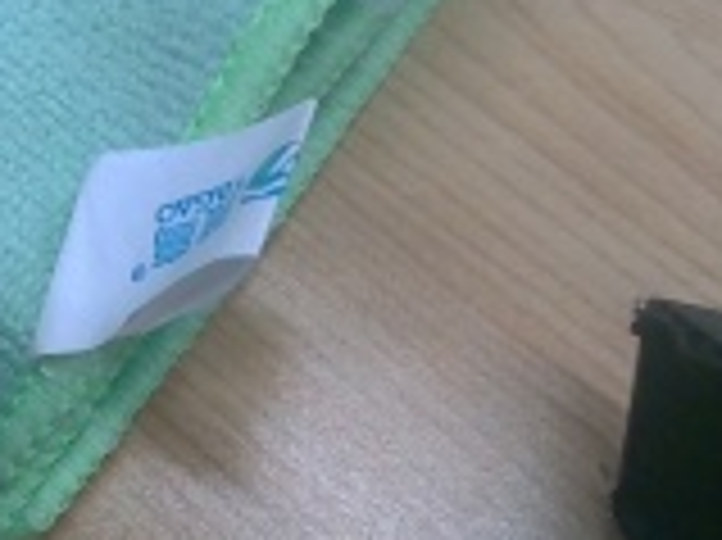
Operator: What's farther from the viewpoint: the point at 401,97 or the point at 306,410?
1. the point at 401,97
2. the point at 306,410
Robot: 1.
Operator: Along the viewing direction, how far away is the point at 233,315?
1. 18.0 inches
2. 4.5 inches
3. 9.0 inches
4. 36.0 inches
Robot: 2.
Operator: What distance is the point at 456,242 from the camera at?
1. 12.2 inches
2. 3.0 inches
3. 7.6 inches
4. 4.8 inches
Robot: 4.
